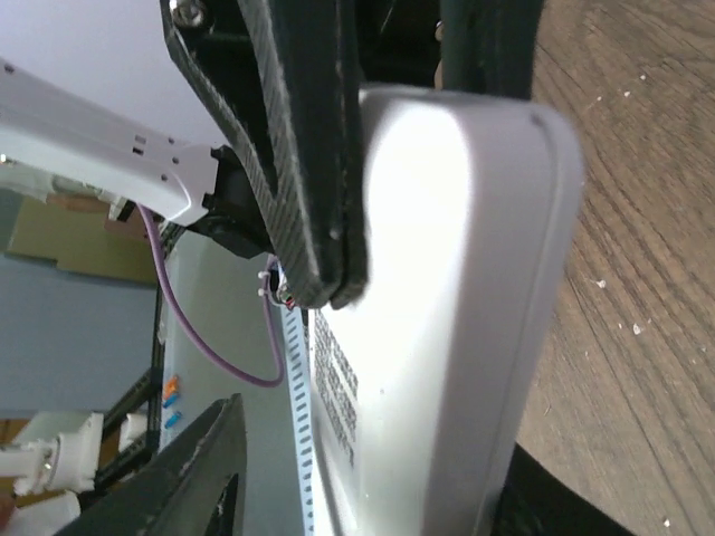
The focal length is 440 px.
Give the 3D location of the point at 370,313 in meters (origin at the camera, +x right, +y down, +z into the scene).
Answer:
(0.002, 0.006, 0.054)

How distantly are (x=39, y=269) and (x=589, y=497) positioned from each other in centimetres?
342.1

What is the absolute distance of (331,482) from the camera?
3.42 inches

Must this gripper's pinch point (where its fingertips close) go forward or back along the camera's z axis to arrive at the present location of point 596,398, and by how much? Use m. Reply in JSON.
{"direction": "forward", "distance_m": 0.152}

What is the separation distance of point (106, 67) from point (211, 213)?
0.426 meters

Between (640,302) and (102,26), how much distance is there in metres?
0.702

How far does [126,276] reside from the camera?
3013 mm

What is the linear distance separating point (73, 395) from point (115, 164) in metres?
2.893

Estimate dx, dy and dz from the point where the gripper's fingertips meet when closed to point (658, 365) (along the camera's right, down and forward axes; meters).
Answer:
(0.159, 0.017, 0.133)

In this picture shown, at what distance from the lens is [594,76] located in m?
0.295

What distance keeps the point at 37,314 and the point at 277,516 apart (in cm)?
299.0

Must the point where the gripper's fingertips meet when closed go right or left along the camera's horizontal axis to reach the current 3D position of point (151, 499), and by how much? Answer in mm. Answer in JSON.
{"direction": "left", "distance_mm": 28}

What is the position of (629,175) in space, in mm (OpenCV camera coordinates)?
(167, -56, 262)

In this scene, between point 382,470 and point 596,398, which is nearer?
point 382,470

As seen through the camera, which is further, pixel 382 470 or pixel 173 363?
pixel 173 363

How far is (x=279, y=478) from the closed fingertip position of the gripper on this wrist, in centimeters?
40.6

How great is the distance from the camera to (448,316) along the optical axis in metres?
0.043

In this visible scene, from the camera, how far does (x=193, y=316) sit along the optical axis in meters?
0.742

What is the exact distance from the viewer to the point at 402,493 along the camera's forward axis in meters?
0.059

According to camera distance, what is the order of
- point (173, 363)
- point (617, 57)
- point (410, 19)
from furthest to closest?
point (173, 363) → point (617, 57) → point (410, 19)

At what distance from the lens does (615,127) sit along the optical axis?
0.905 feet

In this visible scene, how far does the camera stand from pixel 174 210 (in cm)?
36.5

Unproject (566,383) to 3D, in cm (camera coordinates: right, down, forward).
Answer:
(12.8, 7.0, 26.1)

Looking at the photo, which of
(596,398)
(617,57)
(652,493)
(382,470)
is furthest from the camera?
(617,57)

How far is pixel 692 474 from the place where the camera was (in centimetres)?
20.8

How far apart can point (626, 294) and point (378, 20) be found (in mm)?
228
